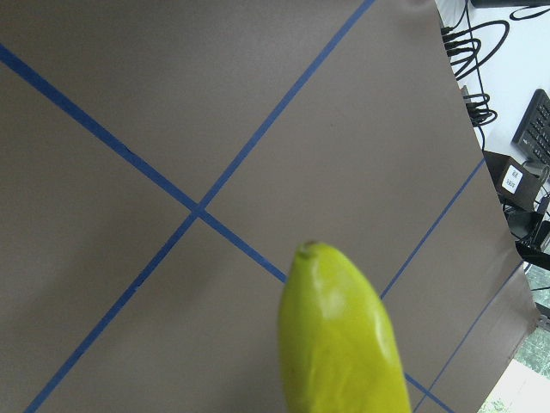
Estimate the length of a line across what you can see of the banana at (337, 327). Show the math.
Physical size ≈ 3.8 cm
Edge pixels: (278, 327), (391, 327)
Size in pixels = 391 - 278 = 113 px
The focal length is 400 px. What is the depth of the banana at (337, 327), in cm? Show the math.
Distance = focal length × physical size / size in pixels = 400 × 3.8 / 113 = 13.5 cm
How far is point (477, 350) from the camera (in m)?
1.006
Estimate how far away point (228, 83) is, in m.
0.402
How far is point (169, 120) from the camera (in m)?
0.381
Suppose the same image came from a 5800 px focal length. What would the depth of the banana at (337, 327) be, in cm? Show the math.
Distance = focal length × physical size / size in pixels = 5800 × 3.8 / 113 = 195.0 cm
